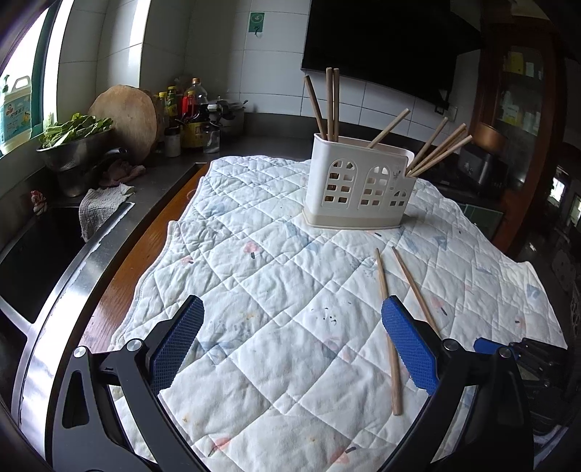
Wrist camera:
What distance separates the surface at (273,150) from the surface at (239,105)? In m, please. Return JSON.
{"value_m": 0.302}
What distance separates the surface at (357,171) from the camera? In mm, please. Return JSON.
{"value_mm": 317}
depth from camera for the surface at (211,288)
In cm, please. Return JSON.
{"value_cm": 24.3}
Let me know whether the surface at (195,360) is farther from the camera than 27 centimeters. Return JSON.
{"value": false}
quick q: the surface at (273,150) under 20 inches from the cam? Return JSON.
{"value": false}
